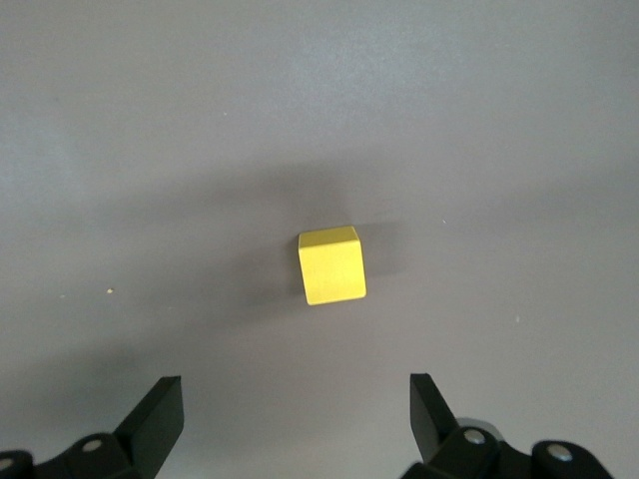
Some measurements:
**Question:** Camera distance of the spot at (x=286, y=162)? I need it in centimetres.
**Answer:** approximately 32.5cm

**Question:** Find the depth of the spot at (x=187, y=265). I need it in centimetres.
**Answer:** approximately 35.0cm

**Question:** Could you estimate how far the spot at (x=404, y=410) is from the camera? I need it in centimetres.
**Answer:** approximately 40.1cm

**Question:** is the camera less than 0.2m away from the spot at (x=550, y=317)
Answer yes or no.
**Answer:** no

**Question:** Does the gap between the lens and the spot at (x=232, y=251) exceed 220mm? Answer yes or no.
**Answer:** yes

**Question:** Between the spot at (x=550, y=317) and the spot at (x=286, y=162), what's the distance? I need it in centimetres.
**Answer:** approximately 29.3cm

